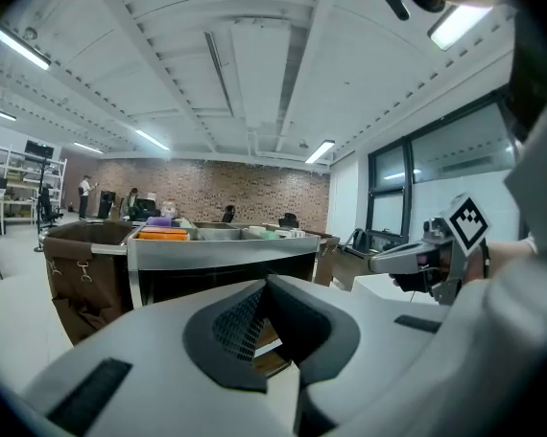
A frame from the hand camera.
Is it pixel x=270, y=133 or pixel x=185, y=164 that's closer to the camera?
pixel x=270, y=133

What's the depth of pixel x=144, y=131 in this frame in m? Round it.
roughly 2.0 m

If I'm looking through this camera, how far away is pixel x=322, y=191 in m? Round it.
roughly 4.1 m

For this image, determine the depth of pixel x=193, y=290. In m, please. Round it.
roughly 0.6 m

Is pixel x=145, y=298 less than 0.2 m from the camera?
nope

How far away does pixel x=154, y=133 sit from the point where this was shot in m? Round it.
roughly 2.7 m

